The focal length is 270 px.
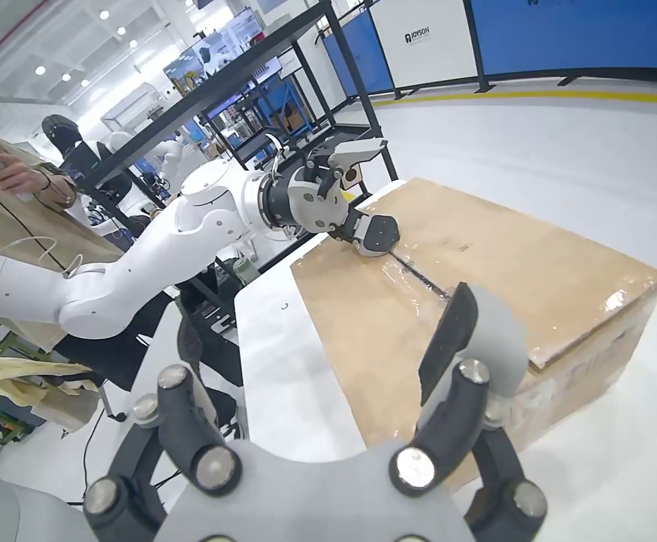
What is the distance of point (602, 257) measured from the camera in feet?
0.62

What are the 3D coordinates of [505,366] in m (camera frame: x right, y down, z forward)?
(0.050, 0.028, 0.074)

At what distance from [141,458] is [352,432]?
1.160 ft

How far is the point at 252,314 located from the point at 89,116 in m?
5.71

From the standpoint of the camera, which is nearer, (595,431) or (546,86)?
(595,431)

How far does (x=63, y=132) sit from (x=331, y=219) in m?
1.55

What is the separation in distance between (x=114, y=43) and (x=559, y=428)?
6325 millimetres

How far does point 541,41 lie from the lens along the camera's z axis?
5.857ft

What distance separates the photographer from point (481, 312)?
0.08 metres

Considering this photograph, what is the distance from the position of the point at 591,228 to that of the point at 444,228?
48.09 inches

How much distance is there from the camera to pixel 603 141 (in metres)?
1.33

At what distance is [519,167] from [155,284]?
1.88 meters

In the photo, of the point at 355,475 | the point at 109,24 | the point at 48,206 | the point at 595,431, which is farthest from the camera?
the point at 109,24

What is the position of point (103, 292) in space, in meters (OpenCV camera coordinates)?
(-0.340, 0.035, 0.392)

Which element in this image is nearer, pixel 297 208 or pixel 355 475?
pixel 355 475

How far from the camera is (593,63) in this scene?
1610mm

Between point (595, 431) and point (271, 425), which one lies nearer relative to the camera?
point (595, 431)

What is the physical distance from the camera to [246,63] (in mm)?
654

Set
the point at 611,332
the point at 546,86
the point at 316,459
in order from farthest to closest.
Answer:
the point at 546,86
the point at 316,459
the point at 611,332

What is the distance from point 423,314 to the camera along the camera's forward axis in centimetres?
23.2

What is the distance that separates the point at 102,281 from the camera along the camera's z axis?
1.319 ft

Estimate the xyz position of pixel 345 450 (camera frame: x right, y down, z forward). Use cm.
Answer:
(2.3, 24.2, 34.9)

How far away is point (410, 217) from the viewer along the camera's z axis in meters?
0.34
